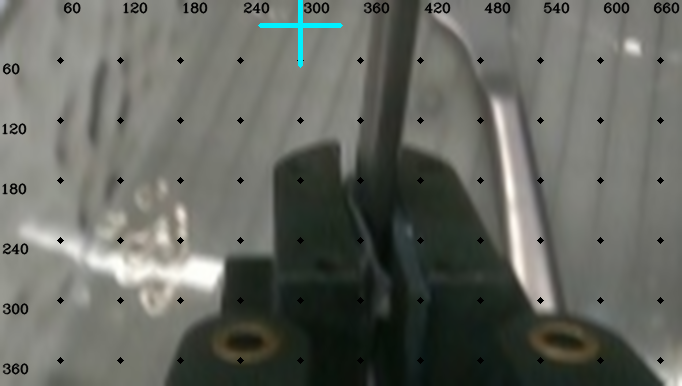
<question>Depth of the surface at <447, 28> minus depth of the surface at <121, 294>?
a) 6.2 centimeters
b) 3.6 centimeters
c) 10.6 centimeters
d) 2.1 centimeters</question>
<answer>b</answer>
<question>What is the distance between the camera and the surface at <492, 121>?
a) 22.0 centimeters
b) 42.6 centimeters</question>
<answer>a</answer>
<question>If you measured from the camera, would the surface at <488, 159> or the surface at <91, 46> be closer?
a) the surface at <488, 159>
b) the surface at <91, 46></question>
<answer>b</answer>
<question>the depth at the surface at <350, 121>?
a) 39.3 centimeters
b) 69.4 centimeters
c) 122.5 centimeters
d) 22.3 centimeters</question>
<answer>d</answer>
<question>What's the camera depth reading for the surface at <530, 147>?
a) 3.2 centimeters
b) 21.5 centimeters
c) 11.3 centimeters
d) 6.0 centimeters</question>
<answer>b</answer>
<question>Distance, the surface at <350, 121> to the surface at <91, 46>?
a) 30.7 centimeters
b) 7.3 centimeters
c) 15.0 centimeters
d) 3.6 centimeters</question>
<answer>b</answer>
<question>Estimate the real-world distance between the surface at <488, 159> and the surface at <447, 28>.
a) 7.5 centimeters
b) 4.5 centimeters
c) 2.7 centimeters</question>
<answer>b</answer>
